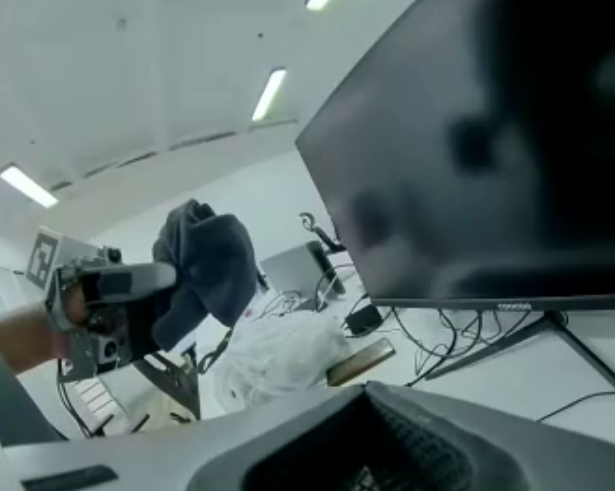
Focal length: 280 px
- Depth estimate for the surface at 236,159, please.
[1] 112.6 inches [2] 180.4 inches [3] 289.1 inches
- 2
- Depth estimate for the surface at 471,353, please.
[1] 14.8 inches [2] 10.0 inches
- 1
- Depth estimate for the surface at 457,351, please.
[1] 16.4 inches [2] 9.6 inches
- 1
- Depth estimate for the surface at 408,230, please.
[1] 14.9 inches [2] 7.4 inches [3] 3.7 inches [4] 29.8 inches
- 1
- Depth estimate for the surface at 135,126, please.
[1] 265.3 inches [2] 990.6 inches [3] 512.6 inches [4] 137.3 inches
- 4
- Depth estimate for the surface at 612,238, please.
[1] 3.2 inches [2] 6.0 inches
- 2
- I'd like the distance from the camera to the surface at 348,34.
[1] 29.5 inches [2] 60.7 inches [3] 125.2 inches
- 3
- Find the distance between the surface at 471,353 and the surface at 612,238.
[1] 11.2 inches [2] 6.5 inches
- 1
